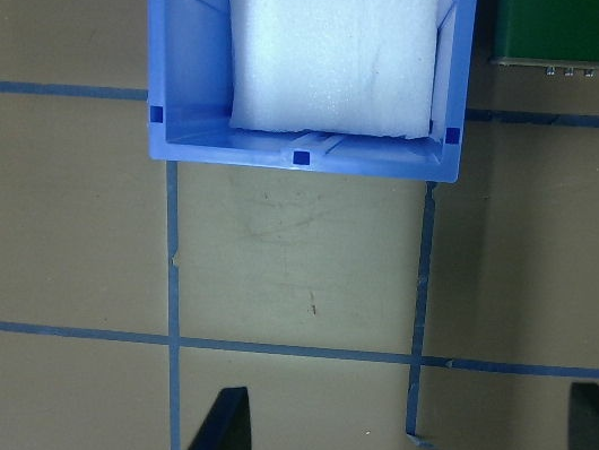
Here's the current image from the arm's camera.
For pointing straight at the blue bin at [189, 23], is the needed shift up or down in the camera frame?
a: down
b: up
b
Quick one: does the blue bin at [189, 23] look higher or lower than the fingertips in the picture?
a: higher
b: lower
a
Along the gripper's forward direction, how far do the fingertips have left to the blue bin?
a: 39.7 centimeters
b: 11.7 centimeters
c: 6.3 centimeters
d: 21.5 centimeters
d
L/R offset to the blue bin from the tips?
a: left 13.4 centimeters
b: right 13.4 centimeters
a
